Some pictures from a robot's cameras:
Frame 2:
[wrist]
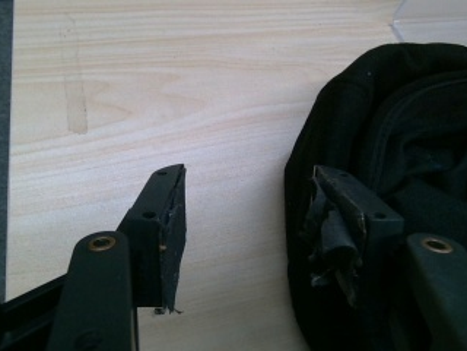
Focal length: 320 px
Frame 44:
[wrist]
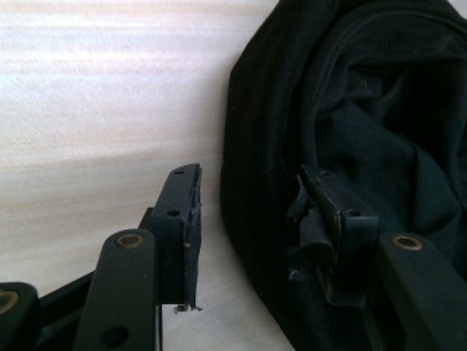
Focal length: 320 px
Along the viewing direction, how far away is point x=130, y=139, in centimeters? Maybe 13.9 centimeters.
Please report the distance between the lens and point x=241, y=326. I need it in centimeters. Point x=241, y=326 sits about 14.9 centimeters away.
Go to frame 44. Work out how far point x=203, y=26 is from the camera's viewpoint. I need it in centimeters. Close to 16.2 centimeters.
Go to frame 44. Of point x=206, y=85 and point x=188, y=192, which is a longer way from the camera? Point x=206, y=85, I'd say.
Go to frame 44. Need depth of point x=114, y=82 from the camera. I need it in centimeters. About 13.9 centimeters.
